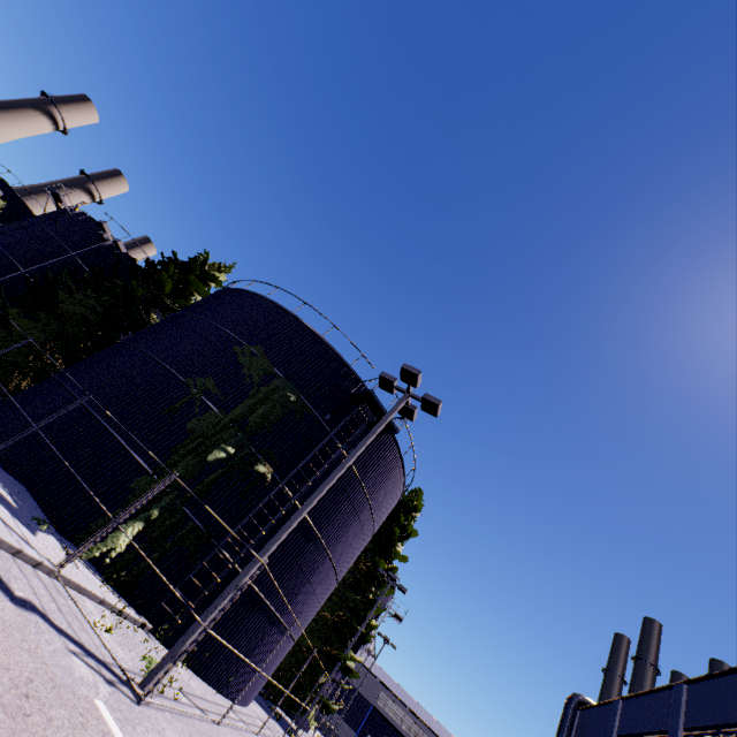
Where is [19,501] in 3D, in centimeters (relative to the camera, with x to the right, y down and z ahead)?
(-955, 363, 1007)

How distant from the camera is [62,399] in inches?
574

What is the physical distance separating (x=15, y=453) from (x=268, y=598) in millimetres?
10452

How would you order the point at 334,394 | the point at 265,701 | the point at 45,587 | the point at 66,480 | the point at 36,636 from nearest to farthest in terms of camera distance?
the point at 36,636, the point at 45,587, the point at 66,480, the point at 334,394, the point at 265,701

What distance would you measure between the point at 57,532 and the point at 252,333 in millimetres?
10108

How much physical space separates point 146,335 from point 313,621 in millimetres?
21323

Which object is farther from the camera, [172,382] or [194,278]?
[194,278]

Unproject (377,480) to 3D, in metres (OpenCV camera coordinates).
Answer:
(0.44, 5.77, 18.94)

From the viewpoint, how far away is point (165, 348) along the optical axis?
54.8ft

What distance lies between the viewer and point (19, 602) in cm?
632

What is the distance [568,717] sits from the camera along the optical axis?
30875 mm

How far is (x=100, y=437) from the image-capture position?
13.4m

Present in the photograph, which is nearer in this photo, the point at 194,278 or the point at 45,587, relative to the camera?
the point at 45,587

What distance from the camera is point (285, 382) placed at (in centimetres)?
1623

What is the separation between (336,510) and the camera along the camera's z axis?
16.9 metres

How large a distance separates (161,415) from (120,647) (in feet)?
25.7

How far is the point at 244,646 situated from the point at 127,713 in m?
8.99

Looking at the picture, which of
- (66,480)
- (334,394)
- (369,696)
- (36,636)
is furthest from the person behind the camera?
(369,696)

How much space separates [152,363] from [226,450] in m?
5.81

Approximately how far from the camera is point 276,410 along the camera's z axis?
15828mm

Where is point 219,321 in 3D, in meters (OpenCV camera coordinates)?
(-7.34, -2.30, 18.14)

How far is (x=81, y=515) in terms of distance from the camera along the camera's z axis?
1191cm

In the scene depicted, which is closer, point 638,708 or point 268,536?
point 268,536
